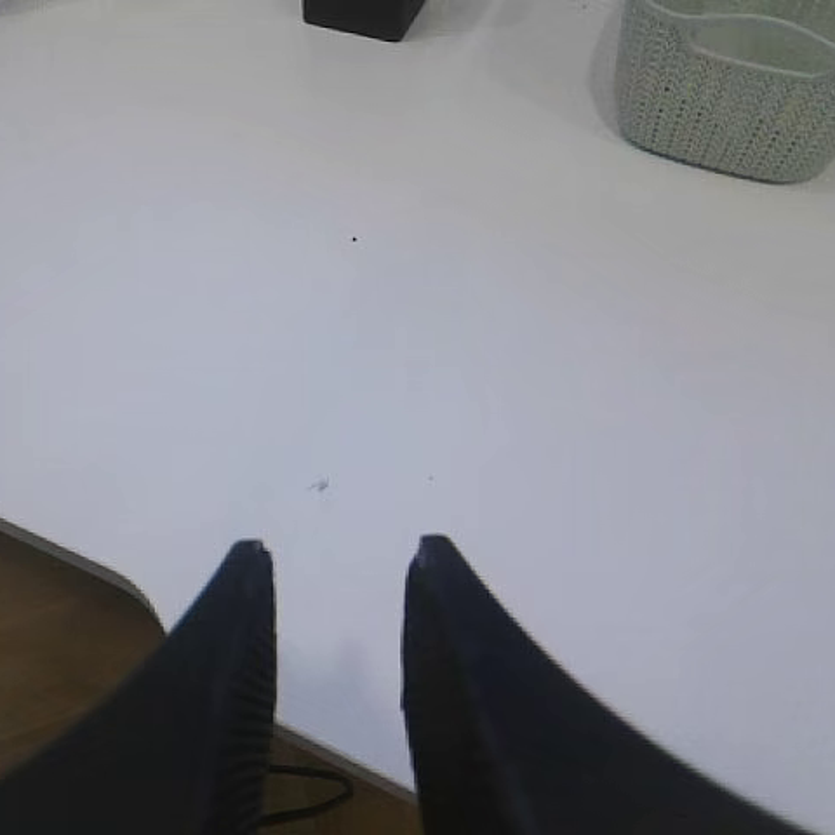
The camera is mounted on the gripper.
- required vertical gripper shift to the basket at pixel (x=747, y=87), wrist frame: Up by 2.8 cm.
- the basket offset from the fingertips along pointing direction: 37.1 cm.
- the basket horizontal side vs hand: Right.
